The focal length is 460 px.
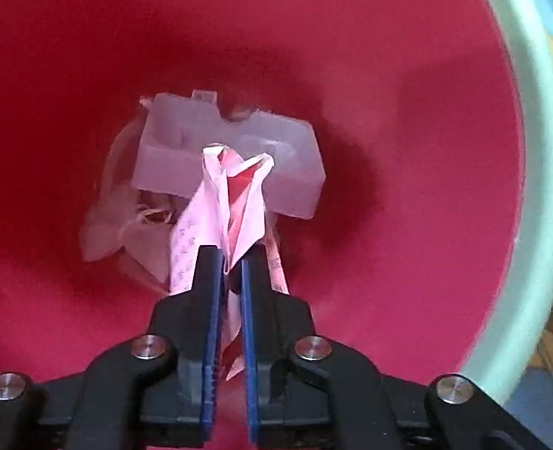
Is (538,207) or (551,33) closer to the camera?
(538,207)

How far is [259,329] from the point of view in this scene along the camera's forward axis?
92 millimetres

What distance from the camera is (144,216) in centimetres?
30.7

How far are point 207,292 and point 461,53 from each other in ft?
0.340

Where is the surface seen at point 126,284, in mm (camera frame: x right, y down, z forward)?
(-104, 44, 306)

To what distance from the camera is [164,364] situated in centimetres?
7.9

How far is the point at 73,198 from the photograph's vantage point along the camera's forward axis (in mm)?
293

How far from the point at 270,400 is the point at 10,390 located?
47 mm

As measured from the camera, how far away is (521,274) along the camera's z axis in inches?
3.68

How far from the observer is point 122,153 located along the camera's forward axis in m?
0.308

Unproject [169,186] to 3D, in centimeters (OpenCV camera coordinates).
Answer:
(-6.3, -2.2, 26.2)

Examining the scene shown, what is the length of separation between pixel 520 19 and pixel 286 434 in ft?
0.362

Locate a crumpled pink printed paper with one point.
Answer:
[217,215]

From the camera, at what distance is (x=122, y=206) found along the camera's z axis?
0.306 metres

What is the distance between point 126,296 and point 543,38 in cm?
28.3

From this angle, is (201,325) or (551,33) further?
(551,33)

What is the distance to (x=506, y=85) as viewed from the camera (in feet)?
0.360

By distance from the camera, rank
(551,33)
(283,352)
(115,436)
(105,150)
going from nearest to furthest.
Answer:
(115,436)
(283,352)
(551,33)
(105,150)
